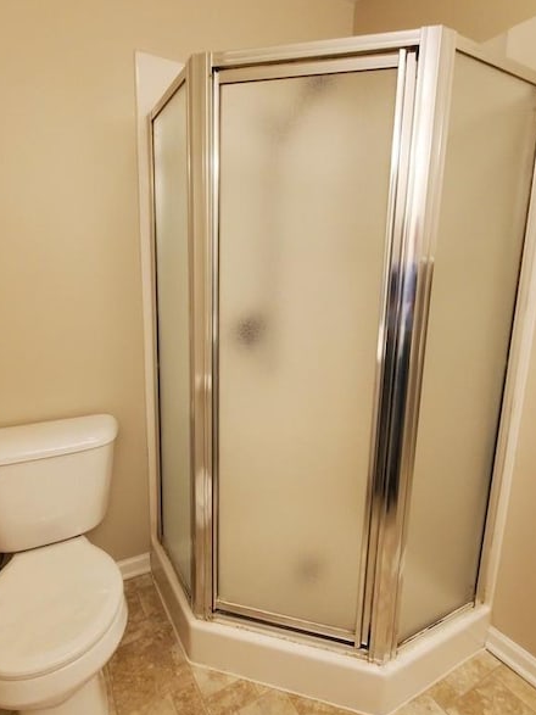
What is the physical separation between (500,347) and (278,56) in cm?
108

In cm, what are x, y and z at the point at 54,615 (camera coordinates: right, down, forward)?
(-57, 69, 115)

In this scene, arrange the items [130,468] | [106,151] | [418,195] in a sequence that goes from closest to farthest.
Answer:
[418,195] → [106,151] → [130,468]

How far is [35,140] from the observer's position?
135 cm

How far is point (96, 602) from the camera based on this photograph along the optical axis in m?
1.18

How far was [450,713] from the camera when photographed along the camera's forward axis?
131 cm

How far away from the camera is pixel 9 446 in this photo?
134 cm

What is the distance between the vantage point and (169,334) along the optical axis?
1.56 metres

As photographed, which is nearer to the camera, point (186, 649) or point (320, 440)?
point (320, 440)

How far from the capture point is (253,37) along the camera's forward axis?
160 cm

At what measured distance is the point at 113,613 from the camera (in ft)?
3.82

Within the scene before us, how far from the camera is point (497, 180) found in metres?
1.15

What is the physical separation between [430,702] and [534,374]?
1100 mm

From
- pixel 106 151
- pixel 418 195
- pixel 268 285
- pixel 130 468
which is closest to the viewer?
pixel 418 195

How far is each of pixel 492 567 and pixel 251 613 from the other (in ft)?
2.85

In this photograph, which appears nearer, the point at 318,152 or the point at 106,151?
the point at 318,152

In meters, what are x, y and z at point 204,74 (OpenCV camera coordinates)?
(-0.17, -0.76, 1.09)

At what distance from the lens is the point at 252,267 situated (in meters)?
1.20

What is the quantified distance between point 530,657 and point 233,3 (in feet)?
8.49

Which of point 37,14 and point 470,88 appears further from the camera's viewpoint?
point 37,14

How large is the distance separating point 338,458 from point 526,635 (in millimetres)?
945

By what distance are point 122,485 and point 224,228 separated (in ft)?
3.87

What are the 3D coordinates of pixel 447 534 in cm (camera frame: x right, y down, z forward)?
(61, 59, 139)
